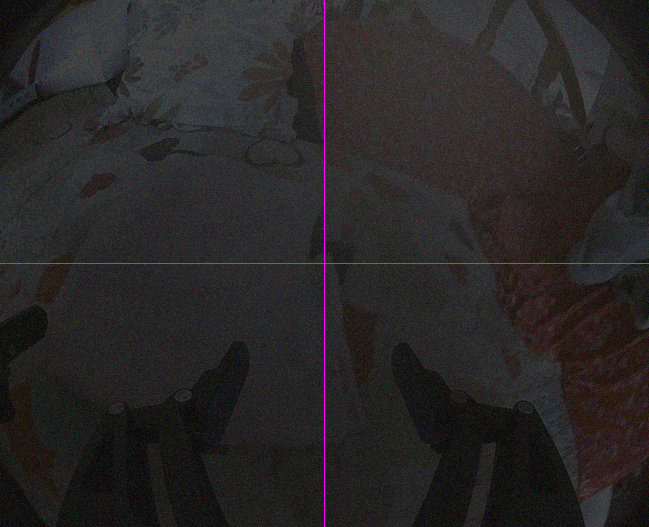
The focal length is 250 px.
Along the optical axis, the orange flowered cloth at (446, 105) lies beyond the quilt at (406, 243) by 5.2 centimetres.
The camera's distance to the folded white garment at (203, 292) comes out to 15.1 centimetres.
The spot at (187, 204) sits 18.0 centimetres from the camera.
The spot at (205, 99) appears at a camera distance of 32.5 centimetres.
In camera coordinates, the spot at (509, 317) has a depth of 32.8 centimetres.
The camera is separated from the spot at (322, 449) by 14.3 centimetres.
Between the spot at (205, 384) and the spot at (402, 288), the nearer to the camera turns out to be the spot at (205, 384).
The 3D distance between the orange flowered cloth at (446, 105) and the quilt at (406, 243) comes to 35.6 centimetres.
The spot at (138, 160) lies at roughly 27.2 centimetres from the camera.
